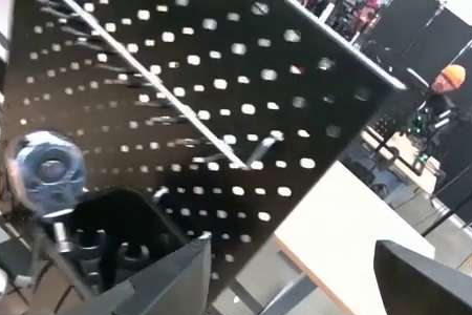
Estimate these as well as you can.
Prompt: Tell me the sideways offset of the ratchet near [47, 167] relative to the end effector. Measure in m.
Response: Looks like 0.127 meters left.

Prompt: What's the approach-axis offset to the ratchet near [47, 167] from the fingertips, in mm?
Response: 80 millimeters forward.

